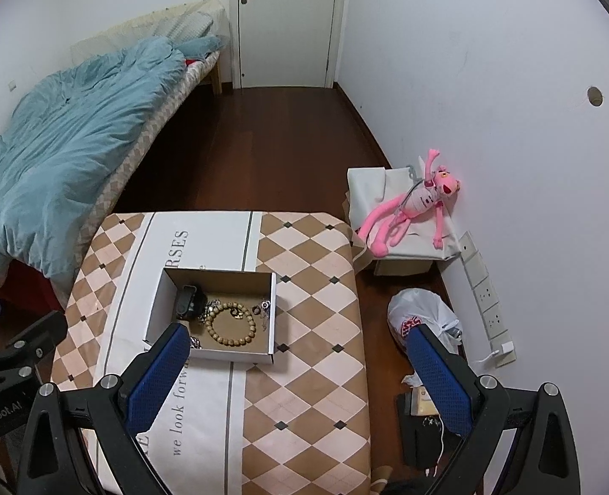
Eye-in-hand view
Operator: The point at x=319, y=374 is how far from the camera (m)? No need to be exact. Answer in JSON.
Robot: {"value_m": 0.35}
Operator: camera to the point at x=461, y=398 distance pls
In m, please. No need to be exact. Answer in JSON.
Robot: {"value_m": 0.06}
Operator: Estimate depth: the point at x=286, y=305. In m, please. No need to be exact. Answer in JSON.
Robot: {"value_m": 0.42}
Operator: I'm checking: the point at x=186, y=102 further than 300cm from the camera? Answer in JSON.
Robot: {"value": false}
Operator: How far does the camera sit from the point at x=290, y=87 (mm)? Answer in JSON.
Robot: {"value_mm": 2119}
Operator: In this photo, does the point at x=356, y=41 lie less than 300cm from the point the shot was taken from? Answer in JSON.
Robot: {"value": true}
